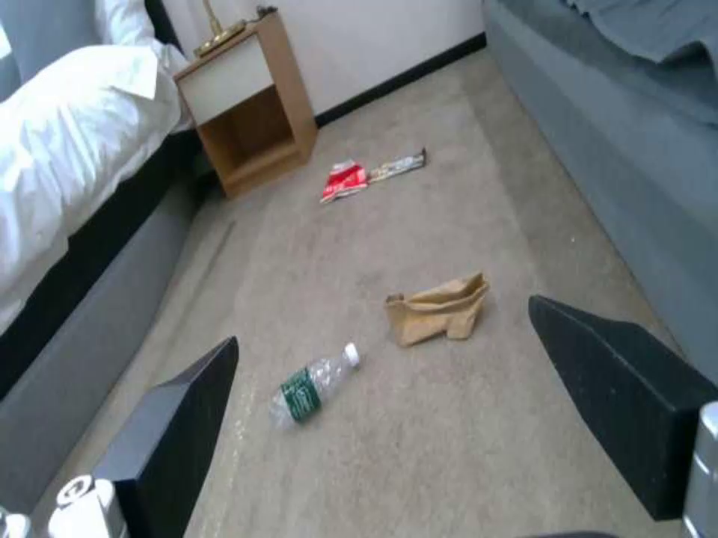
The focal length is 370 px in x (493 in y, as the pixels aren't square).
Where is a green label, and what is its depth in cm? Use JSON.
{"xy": [300, 391], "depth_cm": 63.4}
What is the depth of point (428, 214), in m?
0.932
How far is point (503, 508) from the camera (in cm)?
44.6
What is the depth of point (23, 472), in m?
0.789
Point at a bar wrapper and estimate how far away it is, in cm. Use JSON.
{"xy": [393, 169], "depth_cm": 116.1}
